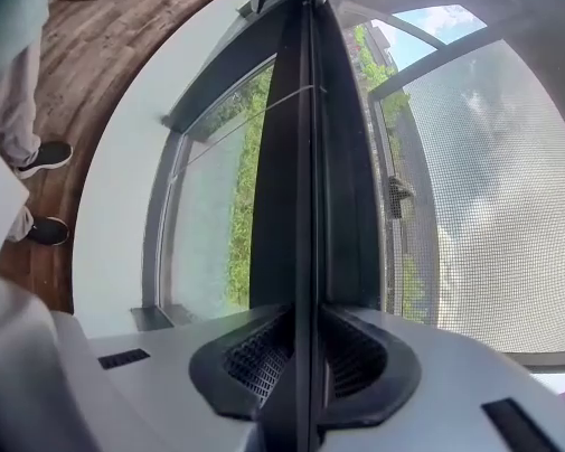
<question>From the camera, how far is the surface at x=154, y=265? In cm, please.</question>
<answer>69.5 centimetres.</answer>
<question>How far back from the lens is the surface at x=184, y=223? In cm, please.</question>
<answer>66.0 centimetres.</answer>
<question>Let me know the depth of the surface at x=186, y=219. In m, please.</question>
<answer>0.652 metres.</answer>
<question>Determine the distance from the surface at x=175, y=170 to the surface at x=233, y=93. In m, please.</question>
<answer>0.476 metres.</answer>
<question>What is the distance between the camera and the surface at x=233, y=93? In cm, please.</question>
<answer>55.2 centimetres.</answer>
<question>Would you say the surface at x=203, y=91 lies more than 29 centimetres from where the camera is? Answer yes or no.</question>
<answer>Yes.</answer>
